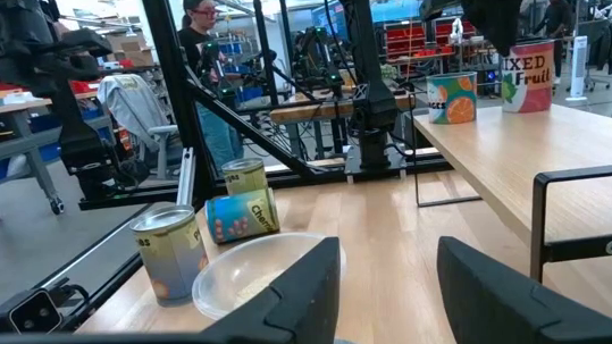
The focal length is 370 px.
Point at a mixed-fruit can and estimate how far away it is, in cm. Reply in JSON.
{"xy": [165, 228], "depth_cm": 39.1}
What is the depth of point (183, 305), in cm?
41.8
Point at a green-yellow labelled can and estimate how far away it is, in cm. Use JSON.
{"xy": [243, 172], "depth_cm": 57.8}
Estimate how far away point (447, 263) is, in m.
0.098
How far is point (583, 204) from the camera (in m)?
0.213
